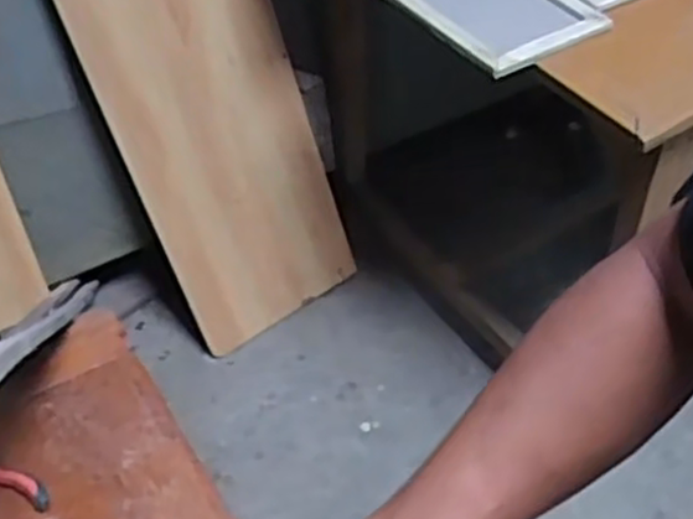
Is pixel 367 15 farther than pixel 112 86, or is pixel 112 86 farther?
pixel 367 15

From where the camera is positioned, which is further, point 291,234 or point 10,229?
point 291,234

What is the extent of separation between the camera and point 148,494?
771 millimetres

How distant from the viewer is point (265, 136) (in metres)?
1.719

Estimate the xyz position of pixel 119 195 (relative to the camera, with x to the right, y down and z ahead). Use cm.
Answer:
(-41.6, -12.0, 170.4)

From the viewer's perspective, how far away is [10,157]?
1.580m

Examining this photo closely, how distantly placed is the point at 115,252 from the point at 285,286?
33.3 cm

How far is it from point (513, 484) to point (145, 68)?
1290mm

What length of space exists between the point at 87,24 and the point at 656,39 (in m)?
0.915

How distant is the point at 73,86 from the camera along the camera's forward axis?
154.7 cm

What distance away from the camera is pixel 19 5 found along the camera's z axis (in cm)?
145.2

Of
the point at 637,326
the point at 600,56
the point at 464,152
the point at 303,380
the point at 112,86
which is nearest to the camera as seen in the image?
the point at 637,326

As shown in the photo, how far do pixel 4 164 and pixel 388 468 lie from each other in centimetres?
85.1

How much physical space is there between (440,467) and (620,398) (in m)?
0.102

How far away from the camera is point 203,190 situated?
170.6 cm

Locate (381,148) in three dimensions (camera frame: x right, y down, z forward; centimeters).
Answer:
(8.2, -25.6, 205.4)

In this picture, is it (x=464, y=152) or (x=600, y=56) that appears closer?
(x=600, y=56)

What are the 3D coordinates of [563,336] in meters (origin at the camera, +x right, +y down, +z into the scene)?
(0.117, 0.041, 0.474)

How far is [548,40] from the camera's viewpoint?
1135 mm

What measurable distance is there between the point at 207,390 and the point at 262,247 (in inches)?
11.63

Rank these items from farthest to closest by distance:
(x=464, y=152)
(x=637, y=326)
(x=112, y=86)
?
1. (x=464, y=152)
2. (x=112, y=86)
3. (x=637, y=326)

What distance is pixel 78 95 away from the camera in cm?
156.1

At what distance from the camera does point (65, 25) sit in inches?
59.01
